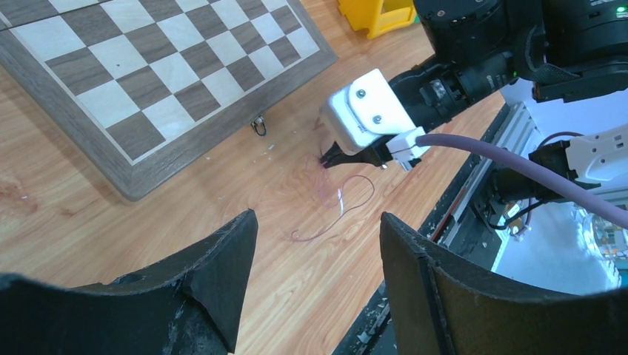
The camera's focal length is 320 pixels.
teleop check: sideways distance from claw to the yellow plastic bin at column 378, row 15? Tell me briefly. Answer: 0.078 meters right.
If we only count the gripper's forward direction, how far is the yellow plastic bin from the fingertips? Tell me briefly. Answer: 0.358 meters forward.
